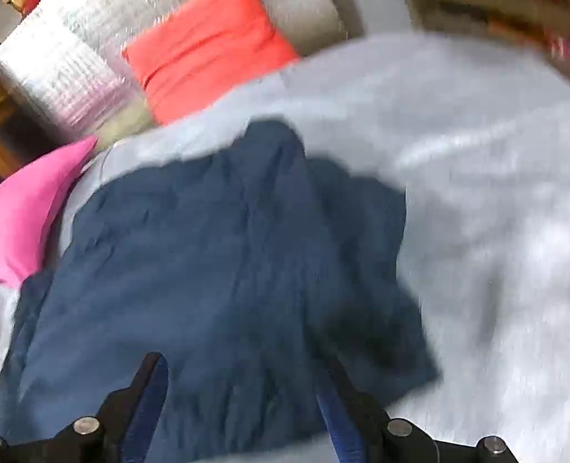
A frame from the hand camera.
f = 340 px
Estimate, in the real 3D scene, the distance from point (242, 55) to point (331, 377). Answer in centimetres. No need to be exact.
79 cm
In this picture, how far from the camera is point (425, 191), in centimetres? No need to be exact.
28 cm
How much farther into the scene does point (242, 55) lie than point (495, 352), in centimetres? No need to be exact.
57 cm
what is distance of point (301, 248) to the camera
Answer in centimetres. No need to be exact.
23 cm
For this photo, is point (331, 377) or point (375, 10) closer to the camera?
point (331, 377)
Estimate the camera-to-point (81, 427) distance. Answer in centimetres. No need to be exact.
6 cm
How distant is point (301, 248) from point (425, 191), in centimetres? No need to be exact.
13 cm
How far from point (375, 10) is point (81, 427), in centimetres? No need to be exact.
112 cm
